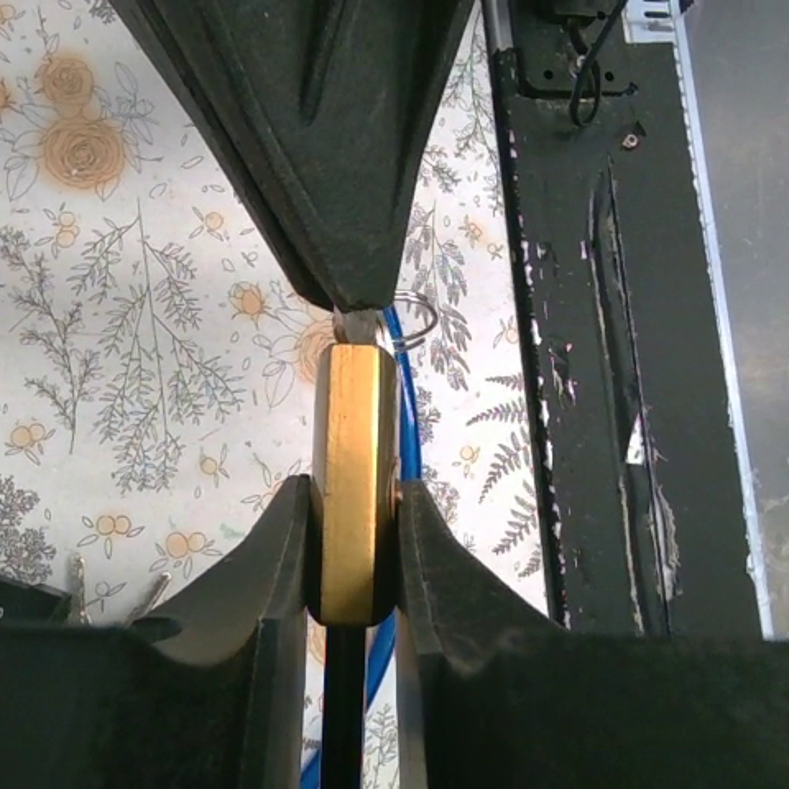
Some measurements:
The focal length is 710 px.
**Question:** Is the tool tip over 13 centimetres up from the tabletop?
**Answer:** Yes.

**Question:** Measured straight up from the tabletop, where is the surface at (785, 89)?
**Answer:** Roughly 0.0 centimetres.

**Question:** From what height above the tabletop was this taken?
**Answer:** Roughly 37.6 centimetres.

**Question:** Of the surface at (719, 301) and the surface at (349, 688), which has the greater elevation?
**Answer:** The surface at (349, 688).

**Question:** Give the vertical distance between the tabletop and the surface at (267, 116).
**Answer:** Roughly 26.8 centimetres.

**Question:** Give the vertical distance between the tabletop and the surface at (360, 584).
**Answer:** Roughly 26.5 centimetres.

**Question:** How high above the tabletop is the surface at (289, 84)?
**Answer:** Roughly 26.8 centimetres.

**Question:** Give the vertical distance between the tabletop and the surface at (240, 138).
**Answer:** Roughly 26.5 centimetres.

